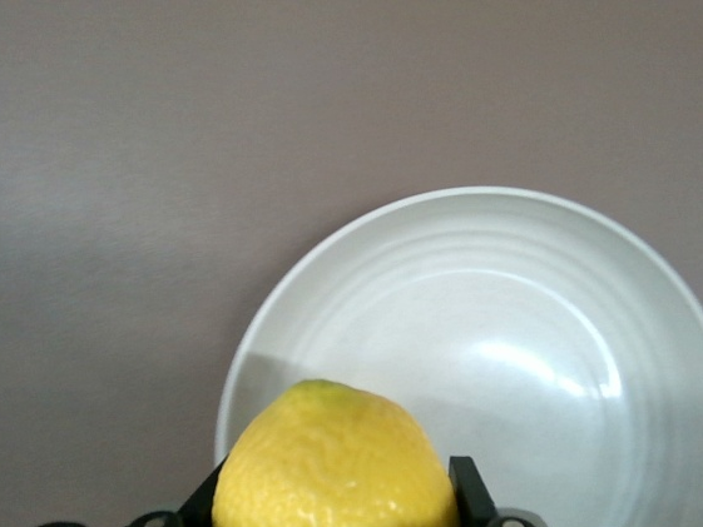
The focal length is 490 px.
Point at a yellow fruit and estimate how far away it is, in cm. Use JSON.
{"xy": [333, 503], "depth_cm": 10.5}
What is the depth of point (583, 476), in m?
0.20
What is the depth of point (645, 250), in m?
0.19
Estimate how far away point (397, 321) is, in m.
0.20
